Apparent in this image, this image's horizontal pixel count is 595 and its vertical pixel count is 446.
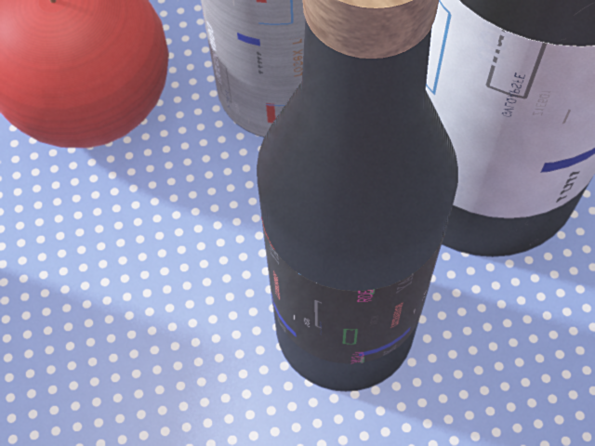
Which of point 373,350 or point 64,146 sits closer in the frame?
point 373,350

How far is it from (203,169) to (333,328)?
14.4 centimetres

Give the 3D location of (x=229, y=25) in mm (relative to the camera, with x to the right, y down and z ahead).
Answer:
(-27, -78, 368)

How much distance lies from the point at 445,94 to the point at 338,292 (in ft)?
0.279

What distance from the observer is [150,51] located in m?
0.398

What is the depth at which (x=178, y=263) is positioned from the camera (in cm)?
41.4

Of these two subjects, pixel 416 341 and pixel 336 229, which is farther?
pixel 416 341

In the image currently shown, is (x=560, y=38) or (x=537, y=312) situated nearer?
(x=560, y=38)

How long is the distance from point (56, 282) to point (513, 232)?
0.200m

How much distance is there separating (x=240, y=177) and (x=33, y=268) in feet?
0.334

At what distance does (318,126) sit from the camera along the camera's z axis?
9.20 inches

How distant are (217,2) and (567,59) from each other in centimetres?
14.4

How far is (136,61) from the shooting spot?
0.391 m

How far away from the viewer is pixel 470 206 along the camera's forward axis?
37.4 centimetres

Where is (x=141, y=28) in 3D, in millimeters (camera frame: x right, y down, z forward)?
(-66, -83, 394)

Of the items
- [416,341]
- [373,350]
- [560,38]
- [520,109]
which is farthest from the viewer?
[416,341]

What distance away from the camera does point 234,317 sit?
15.83 inches

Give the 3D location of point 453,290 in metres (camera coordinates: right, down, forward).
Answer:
(0.068, 0.029, 0.405)

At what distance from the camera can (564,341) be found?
15.53 inches

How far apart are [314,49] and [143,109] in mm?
211

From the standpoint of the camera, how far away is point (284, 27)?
35.9 centimetres

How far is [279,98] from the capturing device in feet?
1.325

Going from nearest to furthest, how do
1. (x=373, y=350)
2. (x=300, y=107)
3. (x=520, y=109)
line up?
1. (x=300, y=107)
2. (x=520, y=109)
3. (x=373, y=350)
